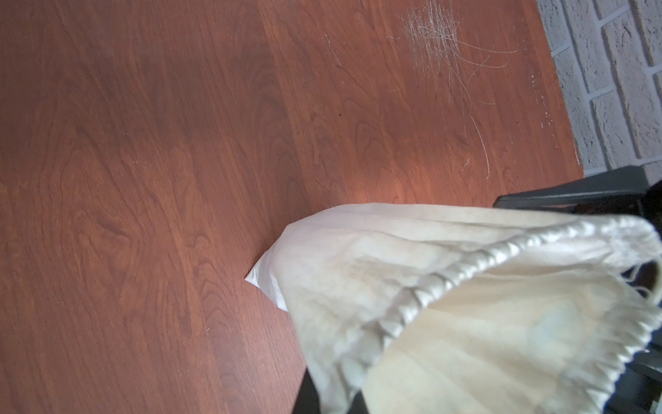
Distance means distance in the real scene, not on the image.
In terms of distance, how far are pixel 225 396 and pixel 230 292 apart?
0.390 ft

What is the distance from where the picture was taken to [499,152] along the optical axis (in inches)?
19.06

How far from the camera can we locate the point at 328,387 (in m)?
0.069

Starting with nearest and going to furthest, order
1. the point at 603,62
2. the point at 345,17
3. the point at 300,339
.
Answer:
the point at 300,339
the point at 345,17
the point at 603,62

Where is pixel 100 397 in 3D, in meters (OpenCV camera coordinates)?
(-0.261, 0.201, 0.288)

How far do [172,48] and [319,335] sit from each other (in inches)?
16.17

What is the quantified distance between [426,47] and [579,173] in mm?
409

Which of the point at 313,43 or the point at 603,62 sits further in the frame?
the point at 603,62

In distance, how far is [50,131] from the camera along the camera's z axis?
29.9cm

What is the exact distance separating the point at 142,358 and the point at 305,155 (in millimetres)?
313

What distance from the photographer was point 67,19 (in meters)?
0.316

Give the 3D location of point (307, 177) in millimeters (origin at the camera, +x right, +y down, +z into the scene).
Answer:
(-35, -40, 378)

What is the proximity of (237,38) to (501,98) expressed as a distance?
1.587 feet

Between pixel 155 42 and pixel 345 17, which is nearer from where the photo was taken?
pixel 155 42

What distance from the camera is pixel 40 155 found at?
29.5 centimetres

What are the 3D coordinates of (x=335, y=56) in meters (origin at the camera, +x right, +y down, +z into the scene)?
(0.008, -0.226, 0.411)

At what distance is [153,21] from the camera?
34.2 cm

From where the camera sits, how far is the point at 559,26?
1.850 ft

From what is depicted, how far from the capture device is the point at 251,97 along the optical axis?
14.47 inches

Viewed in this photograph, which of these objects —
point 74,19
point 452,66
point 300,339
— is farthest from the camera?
point 452,66

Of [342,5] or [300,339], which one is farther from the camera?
[342,5]

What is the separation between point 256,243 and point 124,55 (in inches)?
11.12

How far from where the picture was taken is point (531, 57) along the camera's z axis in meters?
0.529
